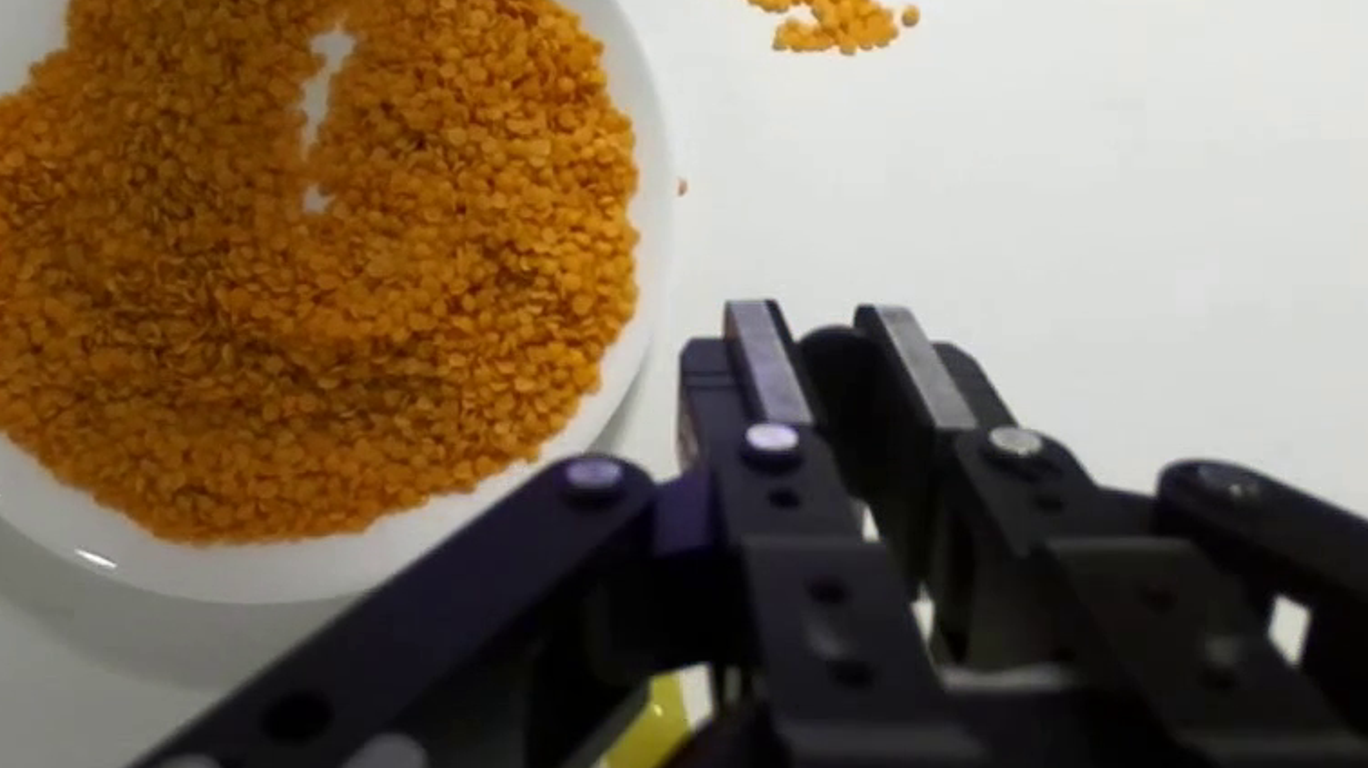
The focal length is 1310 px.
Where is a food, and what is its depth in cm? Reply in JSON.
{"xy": [270, 364], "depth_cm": 28.8}
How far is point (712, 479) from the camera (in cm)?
12.5
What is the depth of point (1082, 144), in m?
0.338
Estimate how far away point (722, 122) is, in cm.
33.1
